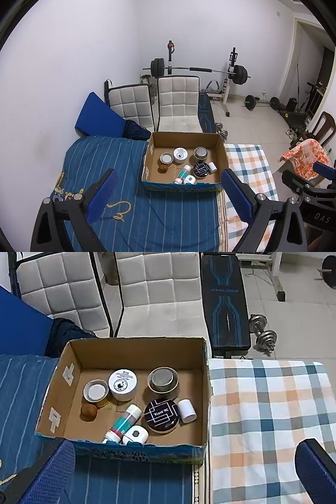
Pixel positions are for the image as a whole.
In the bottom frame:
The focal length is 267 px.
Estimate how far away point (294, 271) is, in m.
2.235
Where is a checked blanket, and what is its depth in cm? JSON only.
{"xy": [272, 459], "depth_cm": 51.0}
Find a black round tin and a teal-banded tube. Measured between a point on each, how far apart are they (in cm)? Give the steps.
Black round tin: at (161, 414), depth ≈ 55.9 cm
Teal-banded tube: at (123, 422), depth ≈ 55.4 cm
Gap in the image plane ≈ 8.3 cm
Depth gap = 55.9 - 55.4 = 0.5 cm
Straight-line distance = √(gap in the image plane² + depth gap²) = √(8.3² + 0.5²) = 8.3 cm
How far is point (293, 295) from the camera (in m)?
2.010
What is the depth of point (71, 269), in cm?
101.1
